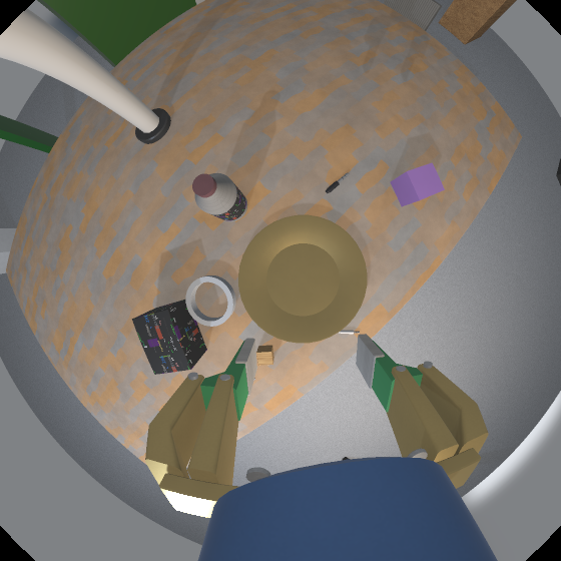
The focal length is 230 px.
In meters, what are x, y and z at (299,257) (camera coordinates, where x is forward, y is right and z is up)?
(0.425, 0.034, 0.042)

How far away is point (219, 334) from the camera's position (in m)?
0.46

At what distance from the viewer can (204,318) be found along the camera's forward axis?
437 millimetres

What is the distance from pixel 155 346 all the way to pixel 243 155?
0.40 m

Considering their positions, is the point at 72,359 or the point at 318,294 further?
the point at 72,359

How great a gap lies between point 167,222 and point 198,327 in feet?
0.74

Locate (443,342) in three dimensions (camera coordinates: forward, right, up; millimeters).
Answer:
(1305, 1139, -431)

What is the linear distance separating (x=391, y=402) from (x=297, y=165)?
42.1cm

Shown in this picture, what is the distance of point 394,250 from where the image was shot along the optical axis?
16.52 inches

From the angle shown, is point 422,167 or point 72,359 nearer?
point 422,167

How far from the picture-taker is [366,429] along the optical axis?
4.639ft

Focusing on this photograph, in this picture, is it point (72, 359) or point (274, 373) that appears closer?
point (274, 373)

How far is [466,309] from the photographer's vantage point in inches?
49.91

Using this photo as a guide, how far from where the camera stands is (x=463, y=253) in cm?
122.0

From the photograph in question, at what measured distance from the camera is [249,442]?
1.46 meters

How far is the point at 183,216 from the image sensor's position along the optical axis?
42.6 centimetres

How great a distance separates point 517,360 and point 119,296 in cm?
291.9
